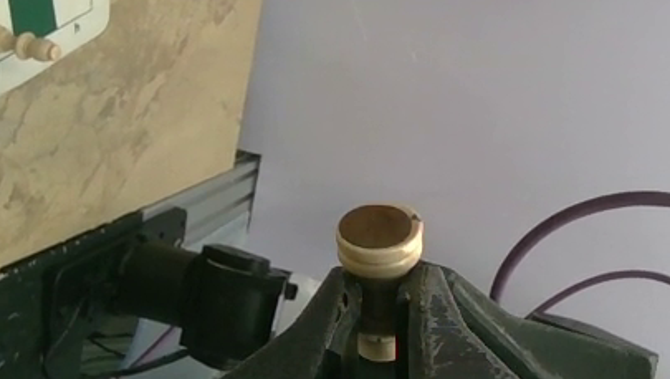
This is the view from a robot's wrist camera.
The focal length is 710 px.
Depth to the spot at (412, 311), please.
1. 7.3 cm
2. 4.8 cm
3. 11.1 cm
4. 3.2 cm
3
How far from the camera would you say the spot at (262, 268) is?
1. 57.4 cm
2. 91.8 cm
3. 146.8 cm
1
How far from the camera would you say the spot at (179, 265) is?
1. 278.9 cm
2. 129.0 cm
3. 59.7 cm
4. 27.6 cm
3
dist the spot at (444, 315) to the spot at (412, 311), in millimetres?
5 mm
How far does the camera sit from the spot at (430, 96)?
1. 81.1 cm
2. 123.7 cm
1
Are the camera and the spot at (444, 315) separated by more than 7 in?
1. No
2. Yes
1
